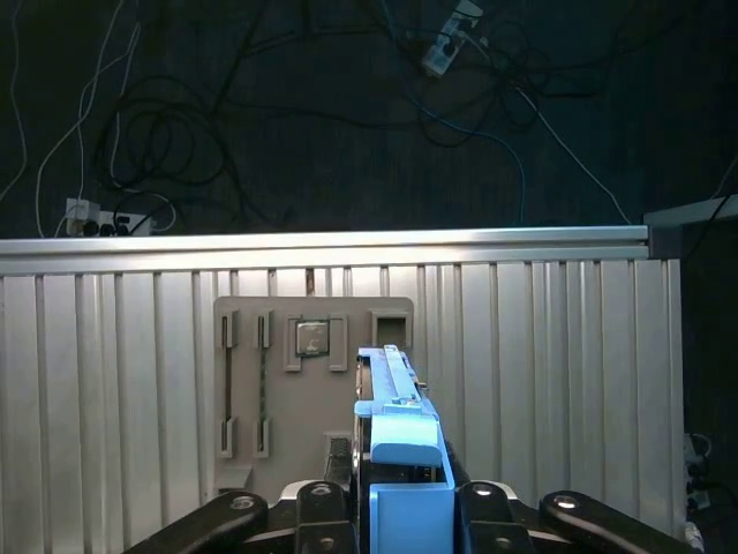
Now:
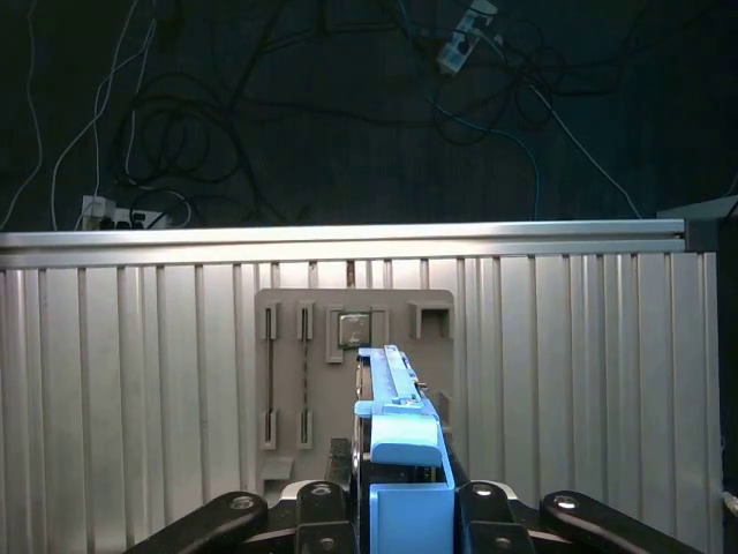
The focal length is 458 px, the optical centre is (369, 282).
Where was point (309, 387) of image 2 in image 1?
[267, 395]
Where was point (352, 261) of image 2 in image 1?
[311, 268]
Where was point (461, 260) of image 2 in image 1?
[422, 267]
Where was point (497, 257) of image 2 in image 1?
[458, 265]
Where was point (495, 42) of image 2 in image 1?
[480, 44]
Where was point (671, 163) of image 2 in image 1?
[658, 165]
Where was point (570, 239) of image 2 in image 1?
[533, 246]
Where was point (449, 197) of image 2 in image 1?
[434, 200]
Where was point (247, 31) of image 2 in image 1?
[232, 33]
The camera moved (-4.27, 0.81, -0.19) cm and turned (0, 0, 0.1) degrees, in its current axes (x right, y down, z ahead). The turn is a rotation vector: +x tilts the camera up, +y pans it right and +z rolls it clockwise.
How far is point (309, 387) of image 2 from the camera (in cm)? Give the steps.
Match in image 1: (267, 395)
Lens distortion: small
With the camera's turn undone = (267, 395) rotated by (0, 0, -0.1) degrees = (267, 395)
Shift in x = 267 - 309 = -42 px
Pixels from centre = 267 - 369 = -102 px
Depth = (focal length * move right - pixels from centre * move ahead) / shift = (458 * (-4.27) - (-102) * (-0.19)) / (-42) = (-1955.66 - 19.38) / (-42) = -1975.04 / (-42) = 47.0 cm
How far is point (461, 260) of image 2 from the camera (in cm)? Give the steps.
Match in image 1: (422, 267)
Lens distortion: small
With the camera's turn undone = (422, 267) rotated by (0, 0, -0.1) degrees = (422, 267)
Shift in x = 422 - 461 = -39 px
Pixels from centre = 422 - 369 = 53 px
Depth = (focal length * move right - pixels from centre * move ahead) / shift = (458 * (-4.27) - 53 * (-0.19)) / (-39) = (-1955.66 - (-10.07)) / (-39) = -1945.59 / (-39) = 49.9 cm
